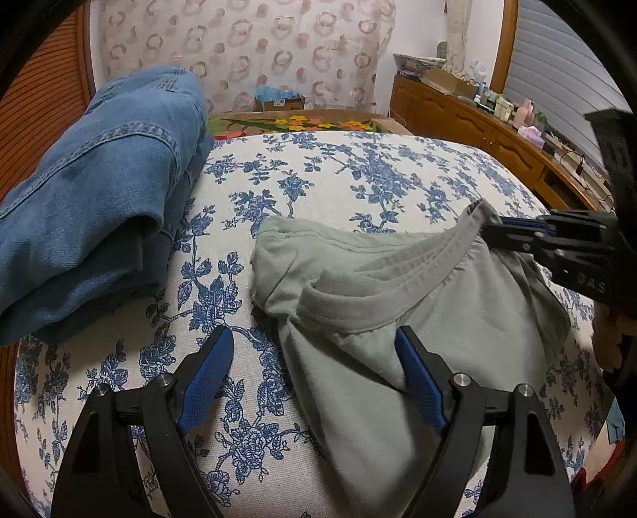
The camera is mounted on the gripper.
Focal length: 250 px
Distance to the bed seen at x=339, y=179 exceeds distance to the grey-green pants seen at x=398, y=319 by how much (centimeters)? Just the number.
10.1
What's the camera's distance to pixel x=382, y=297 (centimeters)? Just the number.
10.8
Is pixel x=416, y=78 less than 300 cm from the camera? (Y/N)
Y.
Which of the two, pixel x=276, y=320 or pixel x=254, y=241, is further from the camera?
pixel x=254, y=241
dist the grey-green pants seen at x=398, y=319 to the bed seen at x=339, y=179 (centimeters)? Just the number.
14.6
